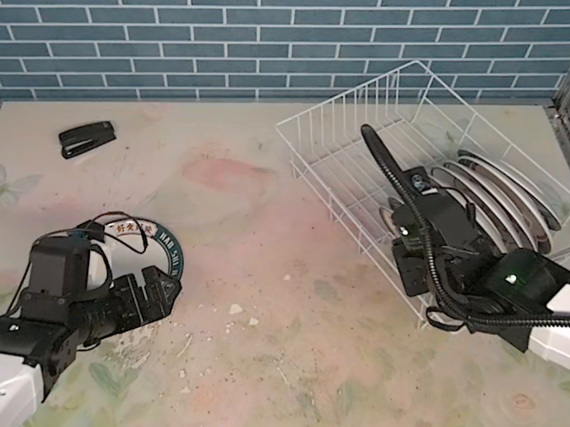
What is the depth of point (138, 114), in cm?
122.4
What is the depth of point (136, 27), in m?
1.135
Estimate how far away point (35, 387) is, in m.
0.567
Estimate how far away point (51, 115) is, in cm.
122.5
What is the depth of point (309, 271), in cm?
99.2
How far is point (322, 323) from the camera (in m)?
0.939
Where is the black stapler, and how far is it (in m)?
(73, 141), 1.130 m
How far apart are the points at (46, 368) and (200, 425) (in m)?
0.326
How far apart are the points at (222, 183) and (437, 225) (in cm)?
58.7
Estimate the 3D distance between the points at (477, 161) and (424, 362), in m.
0.311
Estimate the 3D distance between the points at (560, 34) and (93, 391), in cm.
102.4
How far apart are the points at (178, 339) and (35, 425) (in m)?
0.225
